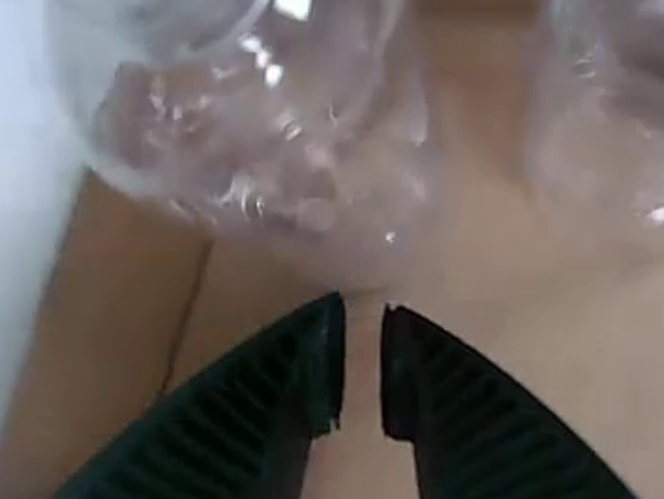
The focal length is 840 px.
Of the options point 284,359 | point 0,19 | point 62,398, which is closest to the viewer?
point 284,359

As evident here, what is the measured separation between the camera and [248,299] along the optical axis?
7.68 inches

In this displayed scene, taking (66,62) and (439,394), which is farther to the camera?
(66,62)

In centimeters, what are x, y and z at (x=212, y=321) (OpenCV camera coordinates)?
(-2.7, 1.6, 19.5)

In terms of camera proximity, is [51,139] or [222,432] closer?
[222,432]

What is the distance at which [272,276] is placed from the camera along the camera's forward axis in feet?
0.64

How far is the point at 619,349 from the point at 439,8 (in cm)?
9.0

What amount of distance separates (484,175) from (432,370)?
0.259 ft

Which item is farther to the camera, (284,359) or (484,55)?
(484,55)

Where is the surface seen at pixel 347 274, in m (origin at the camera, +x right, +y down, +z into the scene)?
(0.004, 0.006, 0.192)

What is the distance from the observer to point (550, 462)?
0.10 metres

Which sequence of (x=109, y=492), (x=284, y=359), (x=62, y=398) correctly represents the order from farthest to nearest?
(x=62, y=398) → (x=284, y=359) → (x=109, y=492)

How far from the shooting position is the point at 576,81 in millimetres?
192

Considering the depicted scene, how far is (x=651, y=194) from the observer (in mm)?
182

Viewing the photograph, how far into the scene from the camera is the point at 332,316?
0.457 ft

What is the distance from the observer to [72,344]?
0.17 m

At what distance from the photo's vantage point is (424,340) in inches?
5.15

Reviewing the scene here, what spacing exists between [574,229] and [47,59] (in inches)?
5.43

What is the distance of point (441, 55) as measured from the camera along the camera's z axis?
20.0 cm

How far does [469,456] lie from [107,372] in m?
0.10

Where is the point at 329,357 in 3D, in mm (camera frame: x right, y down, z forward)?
(0, 17, 134)

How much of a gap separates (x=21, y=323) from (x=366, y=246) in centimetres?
8.4

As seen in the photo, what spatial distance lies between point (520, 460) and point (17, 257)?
0.15 meters
